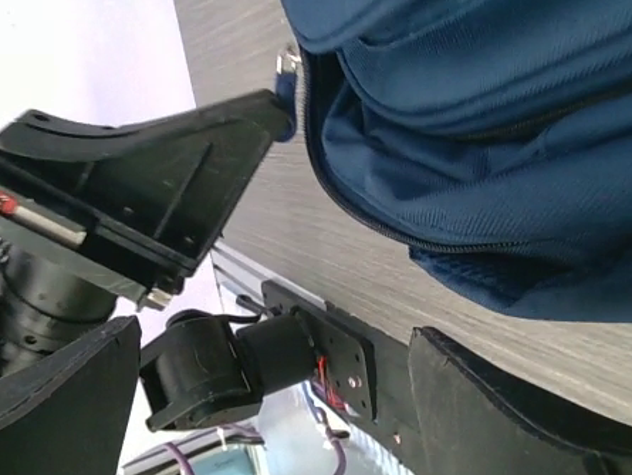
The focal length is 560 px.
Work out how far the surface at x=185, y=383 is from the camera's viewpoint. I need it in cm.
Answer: 40.9 cm
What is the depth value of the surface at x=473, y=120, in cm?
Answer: 18.3 cm
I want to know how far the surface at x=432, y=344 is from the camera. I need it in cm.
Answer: 13.0 cm
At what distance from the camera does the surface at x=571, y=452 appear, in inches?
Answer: 2.7 in
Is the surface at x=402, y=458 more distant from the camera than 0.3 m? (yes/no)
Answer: yes
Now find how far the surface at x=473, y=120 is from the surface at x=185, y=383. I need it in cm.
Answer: 30.8 cm
